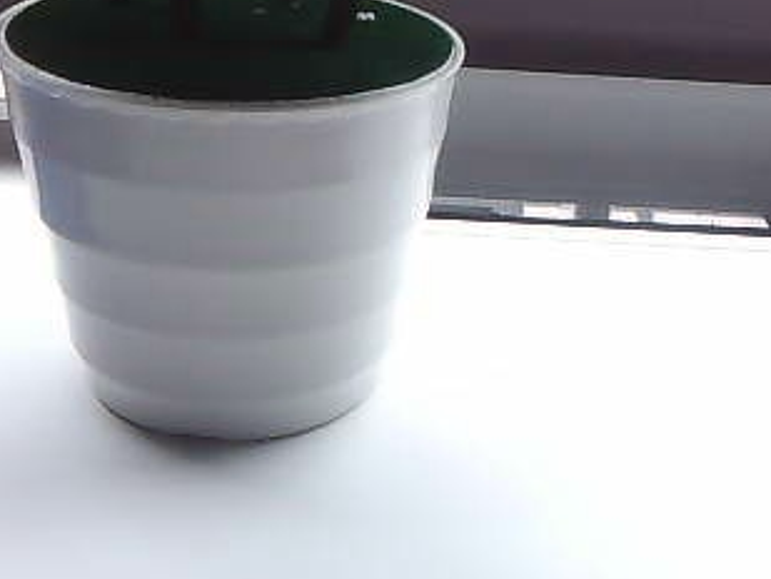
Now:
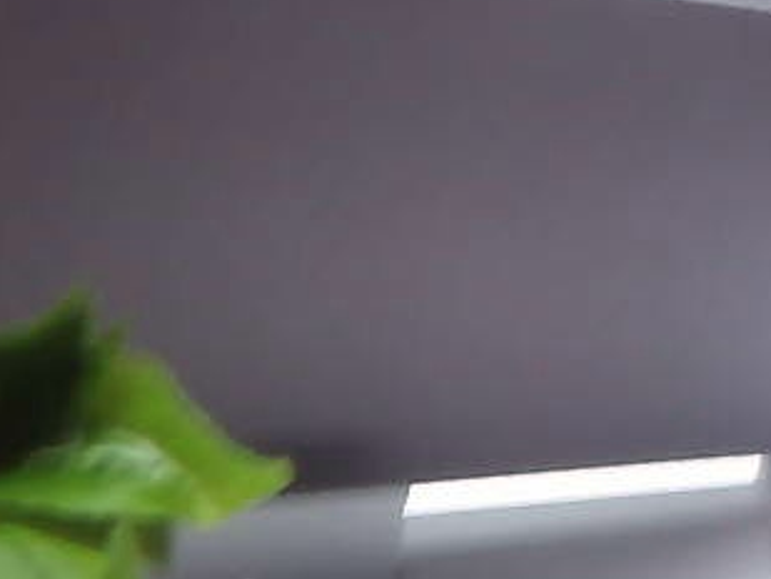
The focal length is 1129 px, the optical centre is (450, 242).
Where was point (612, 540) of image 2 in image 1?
out of view
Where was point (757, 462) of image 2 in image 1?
out of view
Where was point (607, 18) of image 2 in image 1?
out of view
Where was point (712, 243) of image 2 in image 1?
out of view
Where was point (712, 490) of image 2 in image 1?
out of view
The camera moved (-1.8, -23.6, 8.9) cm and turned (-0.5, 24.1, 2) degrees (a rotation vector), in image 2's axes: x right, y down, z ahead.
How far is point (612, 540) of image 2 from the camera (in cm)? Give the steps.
Match in image 1: out of view, so can't triangulate
Depth by eye: about 70.3 cm
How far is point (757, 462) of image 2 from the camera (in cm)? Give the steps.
Match in image 1: out of view, so can't triangulate
Depth by eye: about 81.9 cm
